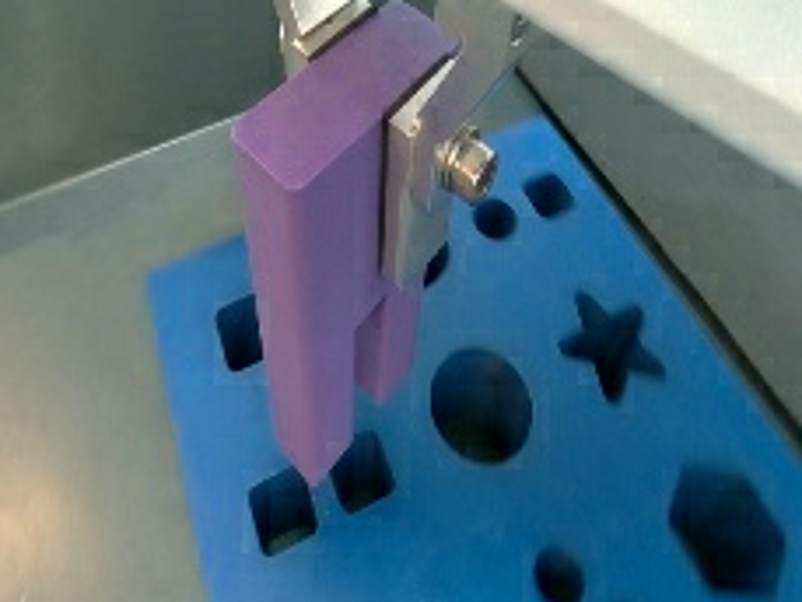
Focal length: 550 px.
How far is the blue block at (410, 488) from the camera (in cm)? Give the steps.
Real size ≈ 23.4 cm
Edge pixels: (194, 531), (765, 420)
Apparent size = √((765 − 194)² + (531 − 420)²) = 582 px
Depth = focal length × real size ÷ apparent size = 550 × 23.4 ÷ 582 = 22.1 cm
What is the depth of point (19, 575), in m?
0.249
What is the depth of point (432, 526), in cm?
20.7
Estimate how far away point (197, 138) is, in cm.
38.1
